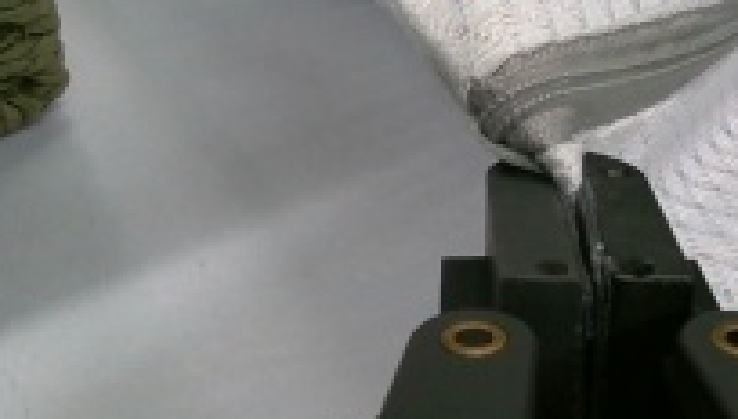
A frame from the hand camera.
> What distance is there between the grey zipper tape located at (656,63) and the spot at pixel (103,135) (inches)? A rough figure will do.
around 4 inches
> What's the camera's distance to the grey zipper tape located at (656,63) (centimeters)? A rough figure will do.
around 14 centimeters
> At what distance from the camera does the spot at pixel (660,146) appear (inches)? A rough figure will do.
around 6 inches
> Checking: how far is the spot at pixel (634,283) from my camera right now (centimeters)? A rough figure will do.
around 8 centimeters
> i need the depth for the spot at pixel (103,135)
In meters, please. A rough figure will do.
around 0.16 meters
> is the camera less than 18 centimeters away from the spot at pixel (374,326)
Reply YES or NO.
YES
